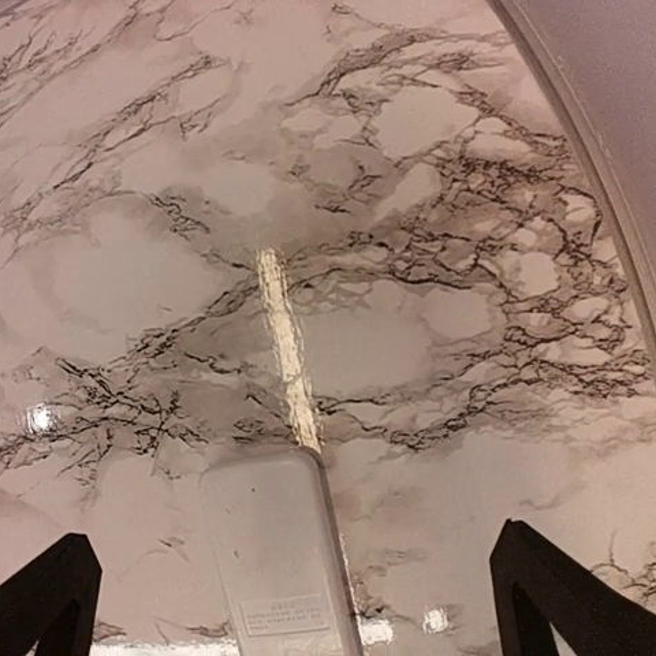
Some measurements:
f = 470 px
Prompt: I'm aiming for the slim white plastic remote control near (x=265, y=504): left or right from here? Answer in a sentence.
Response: For alignment with the slim white plastic remote control near (x=265, y=504), the direction of travel is left.

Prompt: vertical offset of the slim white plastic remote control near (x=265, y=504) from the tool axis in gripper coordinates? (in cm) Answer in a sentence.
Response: For the arm to point straight at the slim white plastic remote control near (x=265, y=504), its up/down shift in the gripper frame is 6.9 cm down.

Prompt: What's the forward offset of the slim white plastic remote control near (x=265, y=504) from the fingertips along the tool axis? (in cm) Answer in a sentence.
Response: For the fingertips to be even with the slim white plastic remote control near (x=265, y=504), the arm must advance 7.8 cm.

